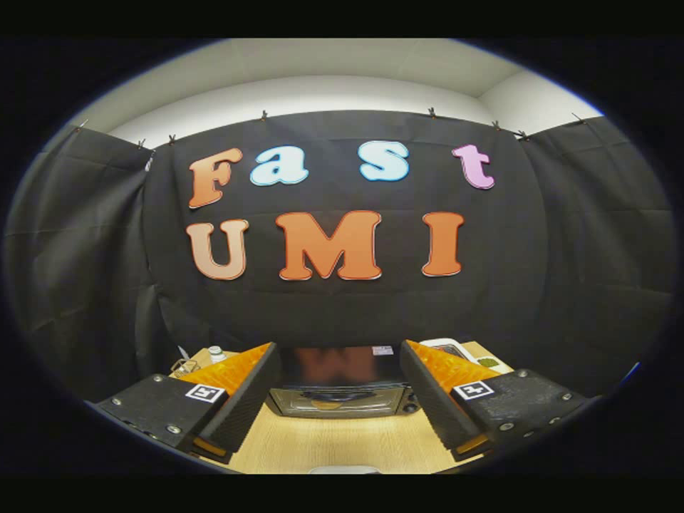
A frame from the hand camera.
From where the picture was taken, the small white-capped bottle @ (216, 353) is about 0.592 metres away.
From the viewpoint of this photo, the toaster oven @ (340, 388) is 0.445 metres away.
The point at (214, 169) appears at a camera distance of 0.907 metres.
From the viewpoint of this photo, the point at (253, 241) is 0.908 metres away.
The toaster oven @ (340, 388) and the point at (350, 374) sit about 0.067 metres from each other.
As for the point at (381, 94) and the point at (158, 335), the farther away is the point at (381, 94).
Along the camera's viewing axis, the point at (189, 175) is 0.913 metres out.
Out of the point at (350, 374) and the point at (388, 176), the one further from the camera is the point at (388, 176).
